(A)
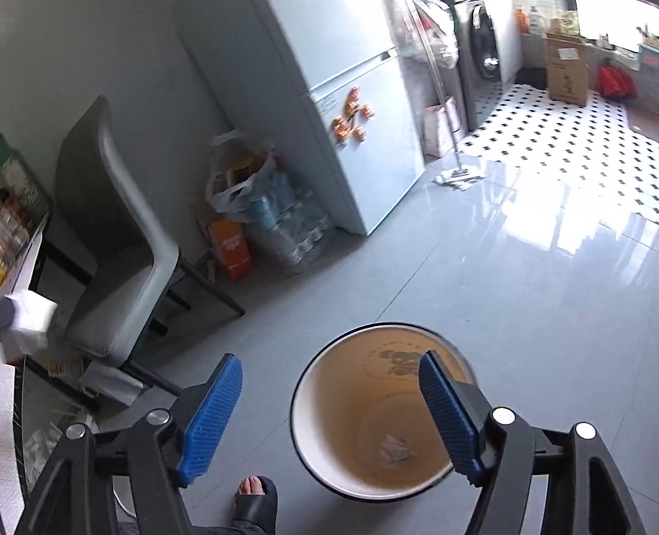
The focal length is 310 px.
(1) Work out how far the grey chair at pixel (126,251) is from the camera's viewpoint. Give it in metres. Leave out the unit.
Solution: 0.851
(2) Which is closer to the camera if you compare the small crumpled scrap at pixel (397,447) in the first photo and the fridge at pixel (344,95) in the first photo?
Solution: small crumpled scrap
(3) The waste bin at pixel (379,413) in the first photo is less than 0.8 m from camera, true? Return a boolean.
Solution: True
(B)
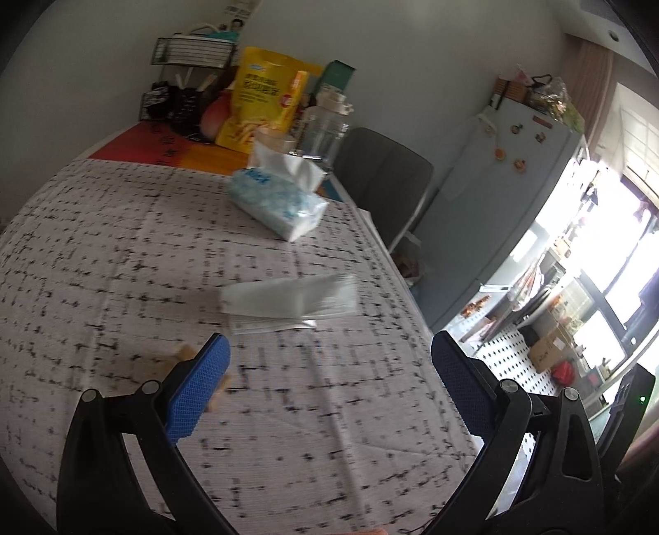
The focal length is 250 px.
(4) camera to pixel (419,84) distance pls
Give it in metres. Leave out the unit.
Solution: 0.834
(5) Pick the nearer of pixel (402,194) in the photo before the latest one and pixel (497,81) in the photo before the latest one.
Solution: pixel (402,194) in the photo before the latest one
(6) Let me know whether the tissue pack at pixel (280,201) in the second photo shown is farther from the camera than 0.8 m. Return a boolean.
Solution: False
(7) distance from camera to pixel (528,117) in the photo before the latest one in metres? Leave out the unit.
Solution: 1.360
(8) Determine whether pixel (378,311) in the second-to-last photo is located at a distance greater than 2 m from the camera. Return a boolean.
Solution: False
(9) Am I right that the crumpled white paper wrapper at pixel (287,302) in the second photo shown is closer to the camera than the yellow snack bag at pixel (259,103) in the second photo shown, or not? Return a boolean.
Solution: True
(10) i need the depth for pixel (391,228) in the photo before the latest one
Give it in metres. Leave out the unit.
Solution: 1.140
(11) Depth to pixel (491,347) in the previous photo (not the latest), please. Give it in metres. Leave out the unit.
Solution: 0.735
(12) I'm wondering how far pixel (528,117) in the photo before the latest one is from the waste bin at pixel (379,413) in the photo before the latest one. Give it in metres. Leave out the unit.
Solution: 1.752
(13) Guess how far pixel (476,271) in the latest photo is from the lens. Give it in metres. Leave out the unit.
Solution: 1.033
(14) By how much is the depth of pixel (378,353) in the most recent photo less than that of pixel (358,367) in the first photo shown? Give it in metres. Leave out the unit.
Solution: 0.194
